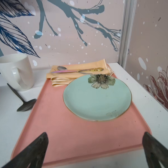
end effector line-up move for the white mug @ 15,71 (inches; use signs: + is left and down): (+8.5, -0.1)
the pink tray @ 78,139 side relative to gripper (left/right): left
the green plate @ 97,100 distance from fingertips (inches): 7.1
